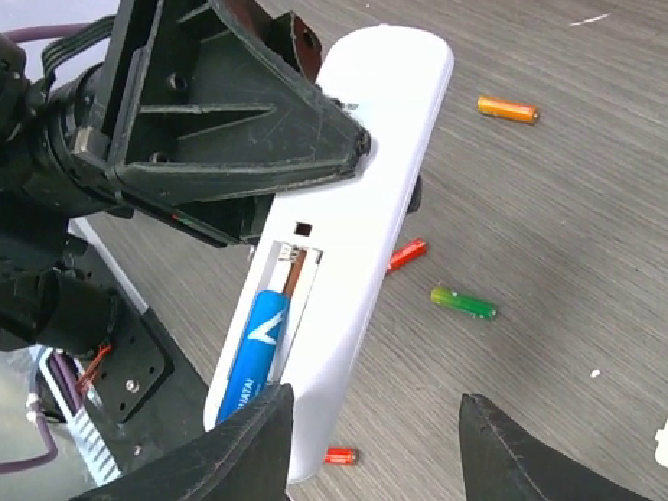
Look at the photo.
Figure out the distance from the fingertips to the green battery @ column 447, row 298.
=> It measures 21.5cm.
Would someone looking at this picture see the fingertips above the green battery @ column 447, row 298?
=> No.
